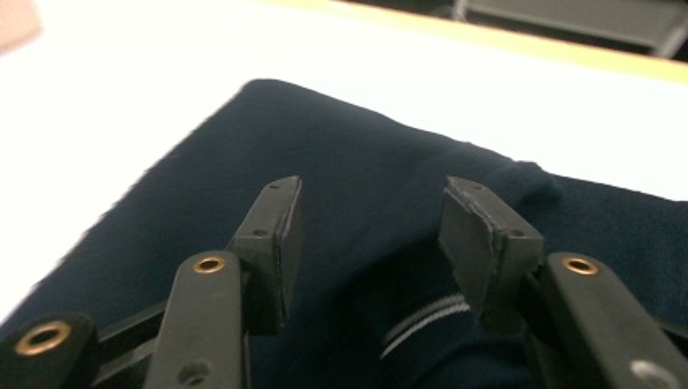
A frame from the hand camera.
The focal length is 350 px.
Need to know the nearer one: the point at (164, 218) or the point at (296, 125). The point at (164, 218) is closer.
Need to know the nearer one: the point at (593, 214) or the point at (625, 149). The point at (593, 214) is closer.
Need to know the nearer one: the point at (301, 25) or the point at (330, 85). The point at (330, 85) is closer.
How far apart are the point at (164, 218) and the point at (296, 125) in real space, point to point? roughly 3.7 inches
What's the length of the vector from the point at (328, 268) to the point at (301, 25)? I get 11.5 inches.
In this image, is the point at (328, 268) over 9 inches away from the camera? No.
What's the straight distance from the point at (593, 214) over to the point at (625, 149)? Approximately 4.1 inches.
